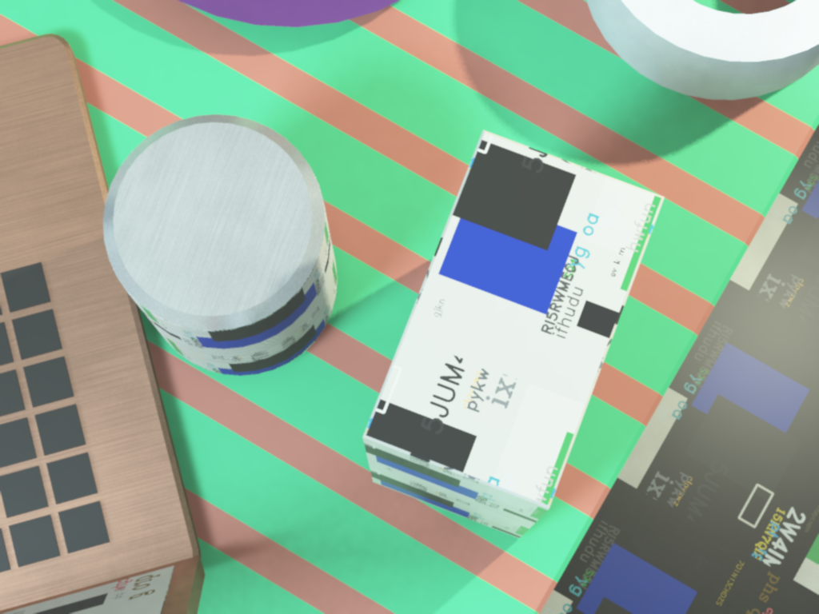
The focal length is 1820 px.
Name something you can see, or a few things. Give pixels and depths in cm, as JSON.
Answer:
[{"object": "box", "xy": [508, 335], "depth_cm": 55.2}]

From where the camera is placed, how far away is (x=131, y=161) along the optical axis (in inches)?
23.91

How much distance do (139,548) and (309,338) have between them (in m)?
0.10

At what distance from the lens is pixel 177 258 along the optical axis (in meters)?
0.60

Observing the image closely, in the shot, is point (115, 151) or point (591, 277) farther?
point (115, 151)

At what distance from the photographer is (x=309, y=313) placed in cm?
65.0

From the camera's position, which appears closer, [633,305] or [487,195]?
[487,195]

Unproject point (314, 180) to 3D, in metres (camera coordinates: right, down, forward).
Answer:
(-0.032, -0.042, 0.608)

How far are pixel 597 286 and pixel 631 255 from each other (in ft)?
0.05

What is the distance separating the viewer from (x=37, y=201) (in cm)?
70.5

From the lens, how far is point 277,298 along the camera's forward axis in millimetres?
599

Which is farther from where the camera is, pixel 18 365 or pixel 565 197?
pixel 18 365

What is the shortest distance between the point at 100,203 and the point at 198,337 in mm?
112

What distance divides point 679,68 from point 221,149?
19.4 centimetres

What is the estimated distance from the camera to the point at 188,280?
0.60 meters

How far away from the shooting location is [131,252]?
0.60 meters

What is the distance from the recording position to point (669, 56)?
69.2cm

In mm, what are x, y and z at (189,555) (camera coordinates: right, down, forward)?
(-82, 93, 679)
